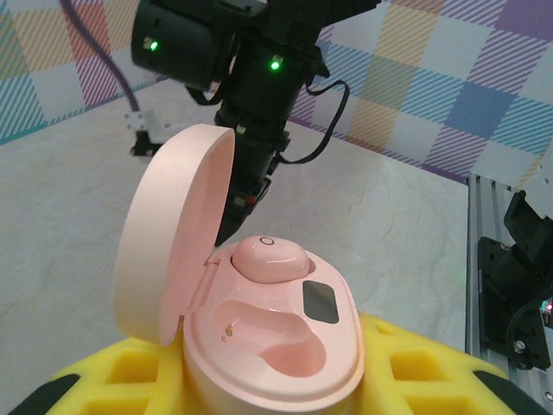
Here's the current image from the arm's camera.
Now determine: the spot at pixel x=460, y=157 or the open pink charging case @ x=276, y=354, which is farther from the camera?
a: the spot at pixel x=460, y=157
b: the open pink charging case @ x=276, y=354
a
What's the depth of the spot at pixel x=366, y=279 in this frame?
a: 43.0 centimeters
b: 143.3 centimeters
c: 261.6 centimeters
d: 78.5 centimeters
a
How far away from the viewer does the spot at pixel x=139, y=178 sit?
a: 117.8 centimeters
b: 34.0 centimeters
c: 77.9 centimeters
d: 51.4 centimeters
d
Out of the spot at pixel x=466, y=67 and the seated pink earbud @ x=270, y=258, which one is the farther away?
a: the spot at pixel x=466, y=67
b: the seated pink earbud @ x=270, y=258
a
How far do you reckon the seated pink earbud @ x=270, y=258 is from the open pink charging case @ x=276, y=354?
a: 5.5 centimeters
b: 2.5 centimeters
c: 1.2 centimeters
b
